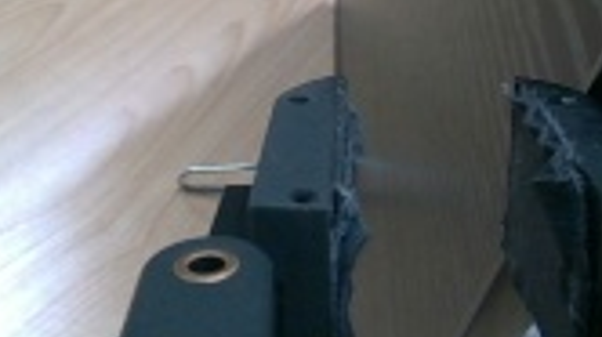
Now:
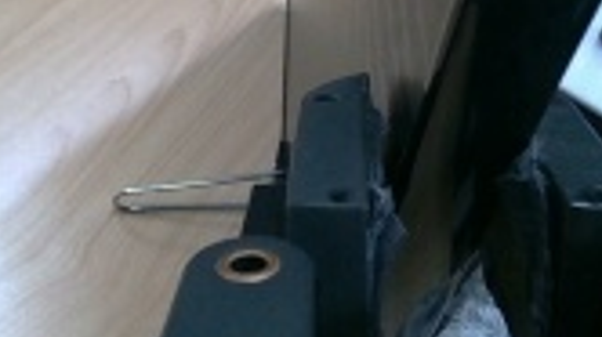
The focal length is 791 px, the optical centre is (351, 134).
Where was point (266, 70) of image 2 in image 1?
[321, 64]
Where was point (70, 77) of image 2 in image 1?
[136, 62]
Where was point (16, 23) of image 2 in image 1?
[84, 9]
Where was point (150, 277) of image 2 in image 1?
hidden
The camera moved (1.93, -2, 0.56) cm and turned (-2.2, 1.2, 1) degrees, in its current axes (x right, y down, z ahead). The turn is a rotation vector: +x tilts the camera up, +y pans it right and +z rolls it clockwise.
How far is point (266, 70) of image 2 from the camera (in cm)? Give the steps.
Match in image 1: (321, 64)
Lens distortion: small
With the camera's turn undone = (321, 64) rotated by (2.2, -1.2, -1) degrees = (303, 34)
Parallax in x = 303 − 266 = 37 px
Pixels from centre = 303 − 351 = -48 px
Depth = (focal length × move right − pixels from centre × move ahead) ÷ parallax = (791 × 1.93 − (-48) × 0.56) ÷ 37 = (1526.63 − (-26.88)) ÷ 37 = 1553.51 ÷ 37 = 42.0 cm
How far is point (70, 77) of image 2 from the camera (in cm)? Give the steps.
Match in image 1: (136, 62)
Lens distortion: small
With the camera's turn undone = (136, 62) rotated by (2.2, -1.2, -1) degrees = (116, 35)
Parallax in x = 116 − 70 = 46 px
Pixels from centre = 116 − 351 = -235 px
Depth = (focal length × move right − pixels from centre × move ahead) ÷ parallax = (791 × 1.93 − (-235) × 0.56) ÷ 46 = (1526.63 − (-131.6)) ÷ 46 = 1658.23 ÷ 46 = 36.0 cm
